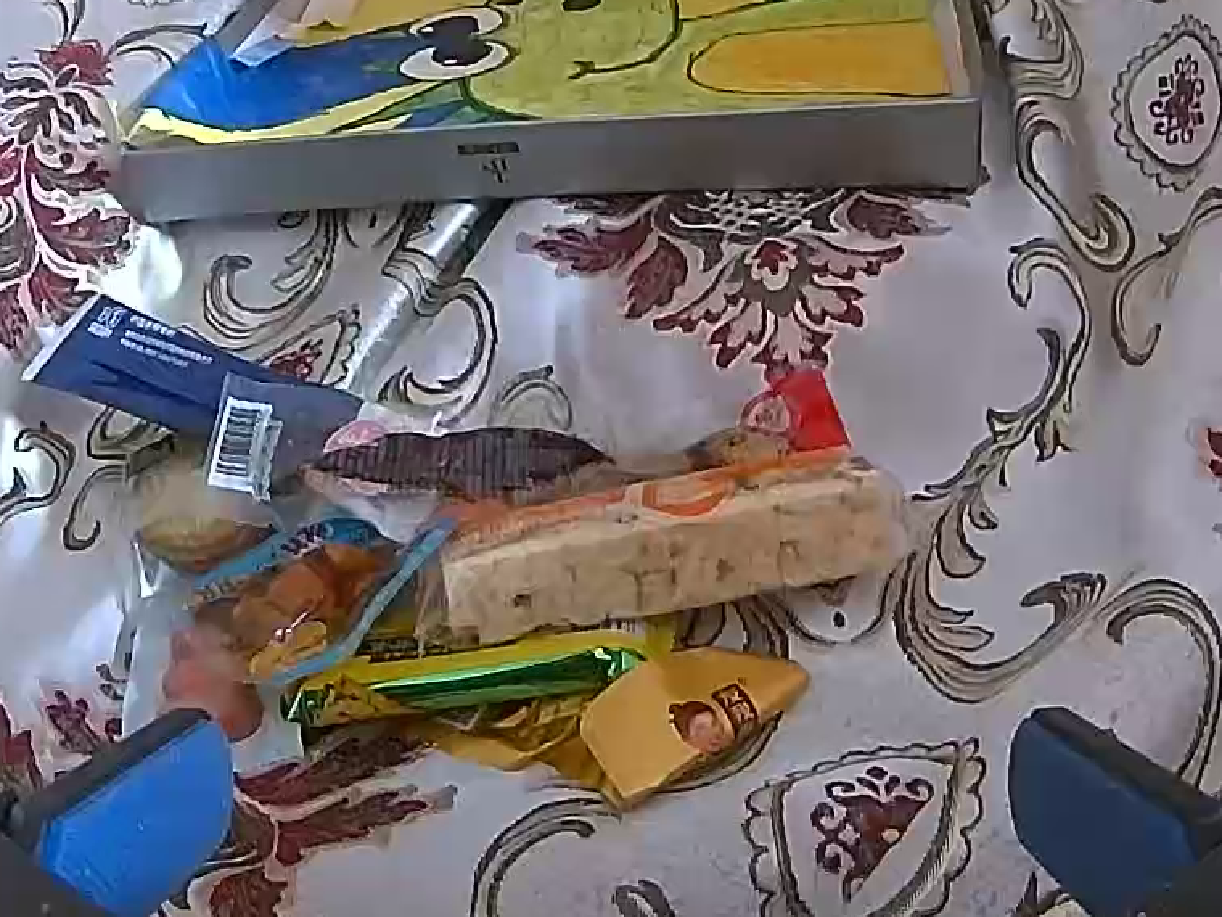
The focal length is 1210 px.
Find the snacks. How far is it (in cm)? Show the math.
Location: (478, 578)
Edge pixels: (441, 586), (903, 497)
Apparent size = √((903 − 441)² + (586 − 497)²) = 470 px
Physical size ≈ 12.8 cm
Distance = focal length × physical size ÷ apparent size = 1210 × 12.8 ÷ 470 = 33.0 cm
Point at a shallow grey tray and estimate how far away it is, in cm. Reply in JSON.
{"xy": [578, 168], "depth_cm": 43.9}
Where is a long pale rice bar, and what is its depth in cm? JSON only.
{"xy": [671, 554], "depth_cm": 31.9}
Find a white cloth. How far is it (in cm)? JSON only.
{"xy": [1087, 351], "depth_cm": 37.9}
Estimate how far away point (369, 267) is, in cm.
46.8
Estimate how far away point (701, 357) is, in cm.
40.4
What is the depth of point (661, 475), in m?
0.35
